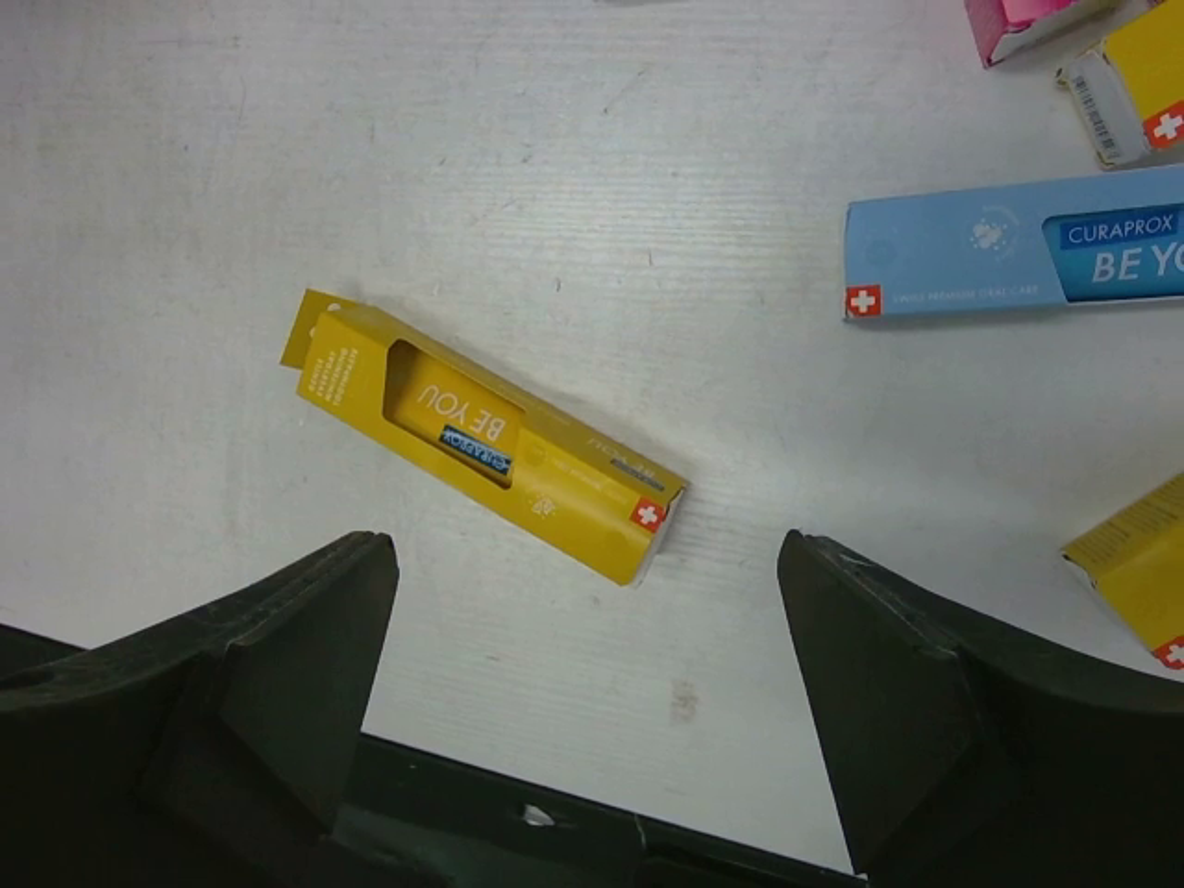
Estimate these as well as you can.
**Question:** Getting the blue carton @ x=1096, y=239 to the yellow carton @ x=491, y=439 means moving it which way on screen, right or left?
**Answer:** left

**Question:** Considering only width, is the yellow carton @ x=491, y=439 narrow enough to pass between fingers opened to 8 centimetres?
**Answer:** yes

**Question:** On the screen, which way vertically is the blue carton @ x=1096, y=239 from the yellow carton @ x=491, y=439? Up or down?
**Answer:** up

